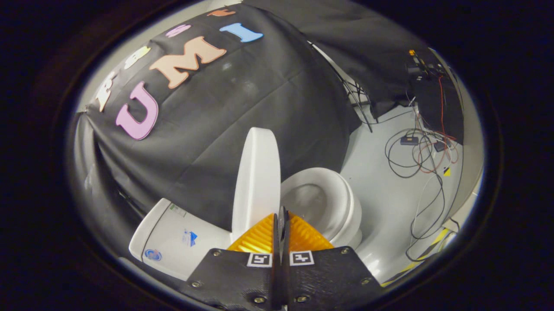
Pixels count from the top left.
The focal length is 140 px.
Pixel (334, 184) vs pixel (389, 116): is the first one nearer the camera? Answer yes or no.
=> yes
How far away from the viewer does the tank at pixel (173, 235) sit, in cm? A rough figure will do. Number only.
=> 26
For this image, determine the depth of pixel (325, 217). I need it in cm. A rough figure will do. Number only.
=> 29
